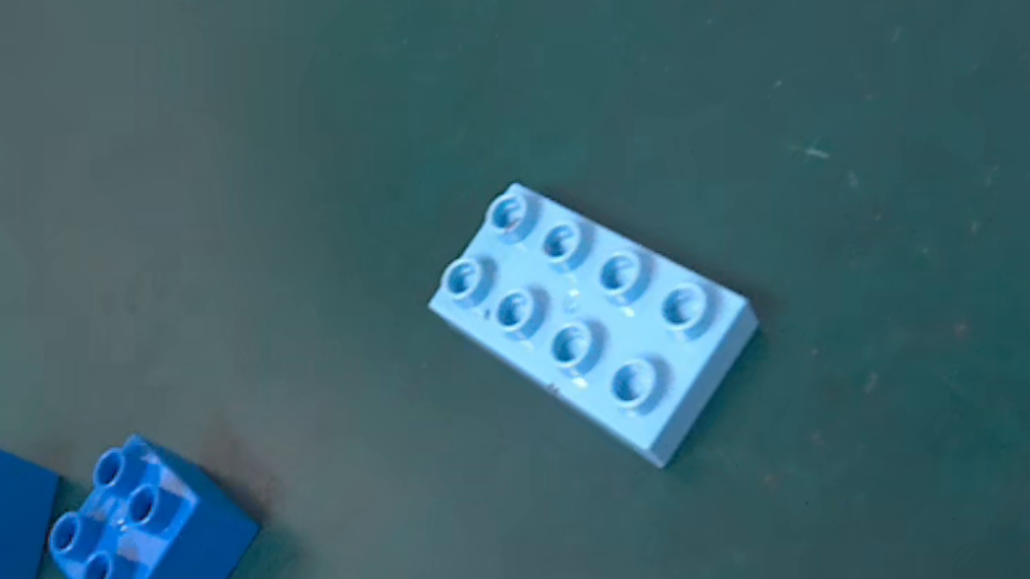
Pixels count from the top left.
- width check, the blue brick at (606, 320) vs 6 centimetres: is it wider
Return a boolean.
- False
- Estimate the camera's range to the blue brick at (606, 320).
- 187 millimetres.
